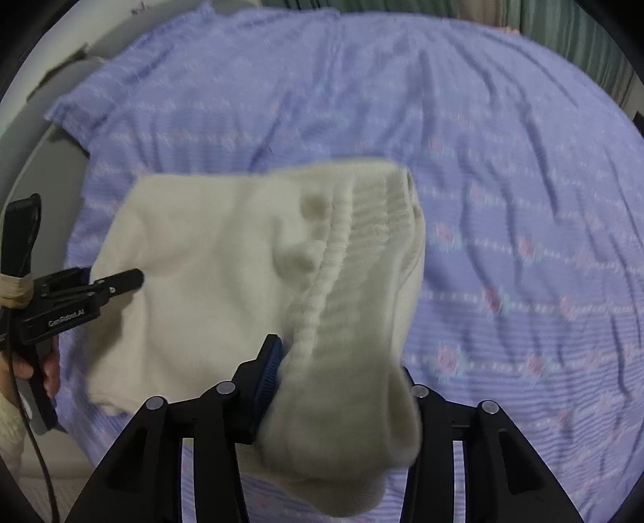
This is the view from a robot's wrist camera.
**Question:** depth of the spot at pixel column 444, row 225
[cm] Number only.
**Answer:** 18.5

**Question:** What's the z-distance of the spot at pixel column 509, row 367 from the camera? [cm] Number only.
**Answer:** 13.6

**Question:** How far from the camera would you say the spot at pixel column 244, row 113 is? [cm] Number only.
**Answer:** 27.1

